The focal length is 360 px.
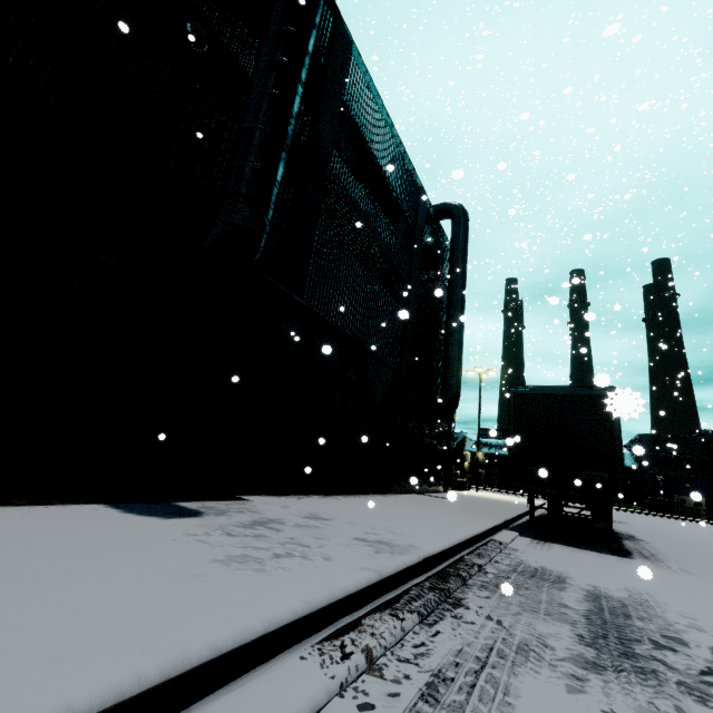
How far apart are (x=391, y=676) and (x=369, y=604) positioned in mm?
890

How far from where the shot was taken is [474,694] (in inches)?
86.4

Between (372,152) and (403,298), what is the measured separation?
6.03 m

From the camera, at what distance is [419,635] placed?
2865 mm

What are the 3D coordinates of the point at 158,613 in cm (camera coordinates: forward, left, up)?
(209, 116, -151)

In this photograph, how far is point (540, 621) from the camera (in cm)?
353

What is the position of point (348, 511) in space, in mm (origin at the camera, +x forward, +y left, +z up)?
(7461, 175, -3253)

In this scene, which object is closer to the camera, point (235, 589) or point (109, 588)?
point (109, 588)

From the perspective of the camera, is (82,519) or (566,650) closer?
(566,650)

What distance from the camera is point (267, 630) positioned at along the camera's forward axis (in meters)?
2.08

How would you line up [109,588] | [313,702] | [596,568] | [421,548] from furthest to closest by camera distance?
[596,568], [421,548], [109,588], [313,702]

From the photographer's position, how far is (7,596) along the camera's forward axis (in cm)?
204

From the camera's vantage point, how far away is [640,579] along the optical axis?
608cm

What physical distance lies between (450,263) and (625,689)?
18548mm

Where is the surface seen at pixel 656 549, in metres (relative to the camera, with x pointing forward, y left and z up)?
(10.44, -8.79, -5.66)

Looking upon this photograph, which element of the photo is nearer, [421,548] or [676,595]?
[421,548]

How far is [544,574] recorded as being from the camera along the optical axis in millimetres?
5504

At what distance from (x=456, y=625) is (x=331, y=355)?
846 cm

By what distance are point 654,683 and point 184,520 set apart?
4.78m

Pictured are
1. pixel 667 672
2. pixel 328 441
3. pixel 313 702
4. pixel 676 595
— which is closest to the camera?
pixel 313 702

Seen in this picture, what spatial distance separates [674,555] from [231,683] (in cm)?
1283

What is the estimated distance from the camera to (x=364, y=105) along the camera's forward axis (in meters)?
13.5

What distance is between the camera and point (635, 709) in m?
2.25
